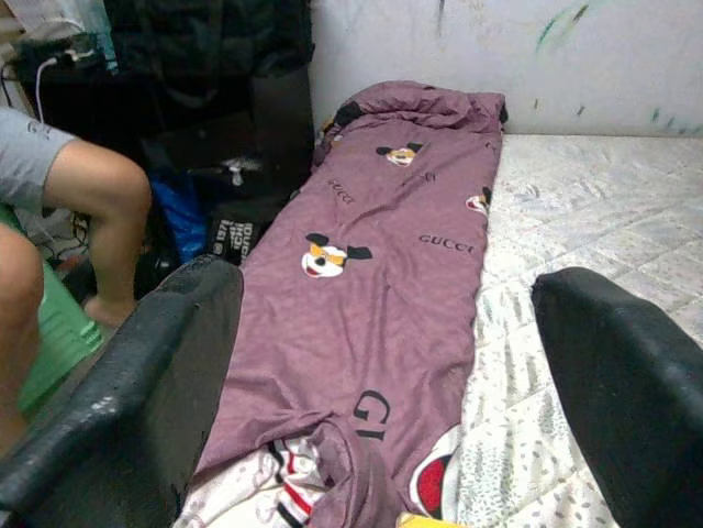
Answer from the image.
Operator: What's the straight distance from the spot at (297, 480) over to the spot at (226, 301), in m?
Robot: 0.376 m
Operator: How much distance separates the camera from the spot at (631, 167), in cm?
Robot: 105.2 cm
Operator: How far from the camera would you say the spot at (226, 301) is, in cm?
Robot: 8.9 cm
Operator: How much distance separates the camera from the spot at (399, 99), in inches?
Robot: 49.7 in
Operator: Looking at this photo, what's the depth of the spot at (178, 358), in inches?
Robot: 2.6 in
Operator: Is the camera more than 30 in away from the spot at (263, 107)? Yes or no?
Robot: Yes
